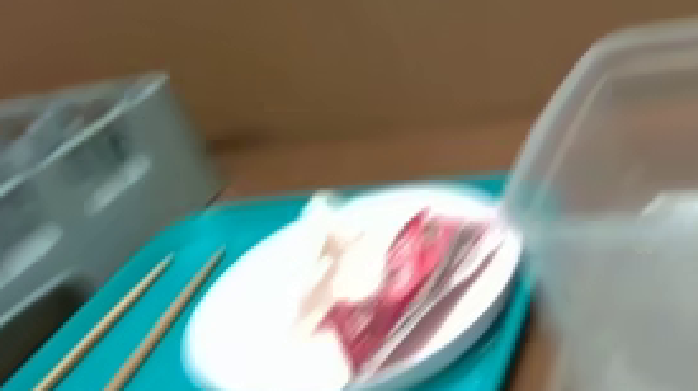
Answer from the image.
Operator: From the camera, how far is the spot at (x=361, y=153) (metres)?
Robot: It's about 0.684m away.
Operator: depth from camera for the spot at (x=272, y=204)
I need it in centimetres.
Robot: Estimated at 59.9cm.
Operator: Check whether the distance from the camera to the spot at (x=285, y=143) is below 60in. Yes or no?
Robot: Yes
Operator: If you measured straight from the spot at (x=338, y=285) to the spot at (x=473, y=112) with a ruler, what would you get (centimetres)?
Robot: 24.2cm or so.
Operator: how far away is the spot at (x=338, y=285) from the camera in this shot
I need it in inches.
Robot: The spot at (x=338, y=285) sits about 19.0in away.
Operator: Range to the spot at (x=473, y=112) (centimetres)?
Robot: About 66.3cm from the camera.
